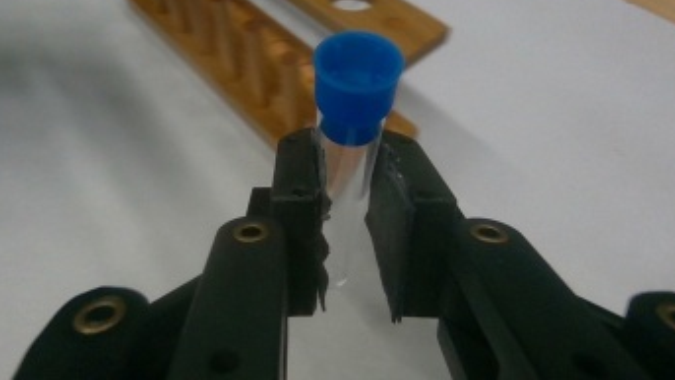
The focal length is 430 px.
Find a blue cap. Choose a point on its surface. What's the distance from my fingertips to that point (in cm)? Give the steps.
Where the fingertips would meet: pixel (336, 168), depth: about 11.2 cm
Blue cap: pixel (359, 60), depth: about 6.4 cm
Forward = object depth - fingertip depth = 6.4 - 11.2 = -4.8 cm
Right of the fingertips: about 0.0 cm
Down from the fingertips: about -1.9 cm
Total distance = sqrt(forward^2 + right^2 + down^2) = sqrt((-4.8)^2 + 0.0^2 + (-1.9)^2) = 5.2 cm
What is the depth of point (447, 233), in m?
0.076
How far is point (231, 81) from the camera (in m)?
0.268
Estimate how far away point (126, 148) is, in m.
0.258
